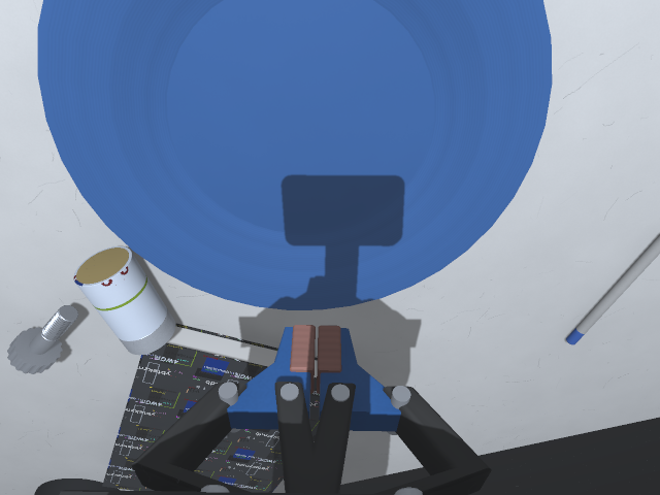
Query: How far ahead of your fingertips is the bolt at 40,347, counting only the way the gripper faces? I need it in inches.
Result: 3.8
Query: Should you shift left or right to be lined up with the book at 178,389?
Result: left
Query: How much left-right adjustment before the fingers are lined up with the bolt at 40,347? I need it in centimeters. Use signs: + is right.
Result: -18.1
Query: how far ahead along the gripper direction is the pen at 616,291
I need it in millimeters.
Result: 125
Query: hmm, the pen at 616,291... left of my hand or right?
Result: right
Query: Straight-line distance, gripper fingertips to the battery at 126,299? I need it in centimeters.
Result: 16.3
